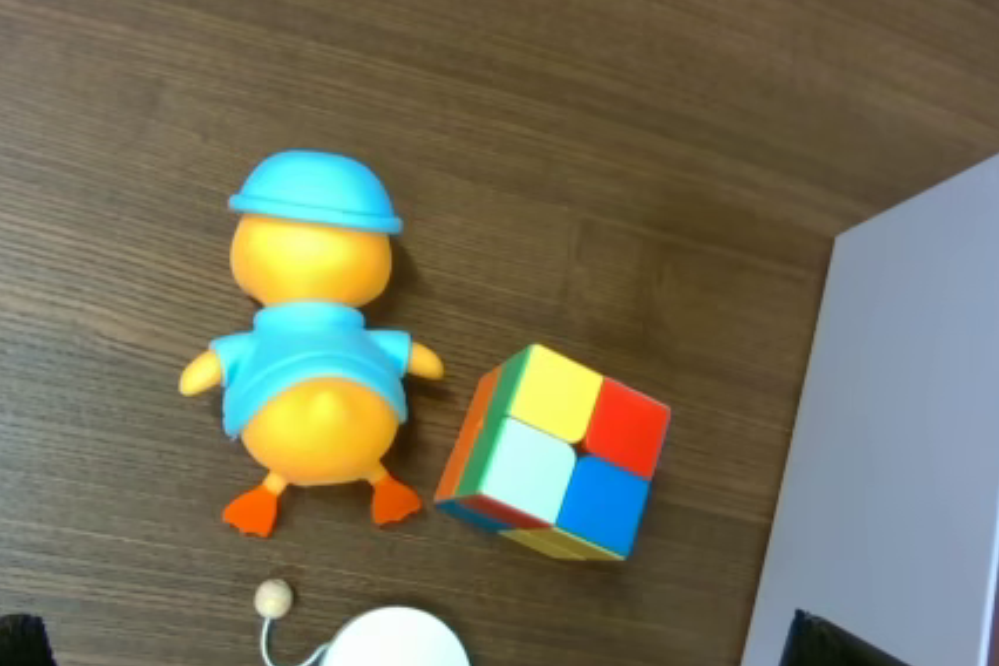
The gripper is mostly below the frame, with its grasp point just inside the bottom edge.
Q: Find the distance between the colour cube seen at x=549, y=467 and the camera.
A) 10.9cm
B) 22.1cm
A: B
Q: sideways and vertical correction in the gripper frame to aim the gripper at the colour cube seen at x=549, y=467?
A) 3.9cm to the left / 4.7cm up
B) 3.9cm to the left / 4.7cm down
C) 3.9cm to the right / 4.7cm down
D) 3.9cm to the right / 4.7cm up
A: C
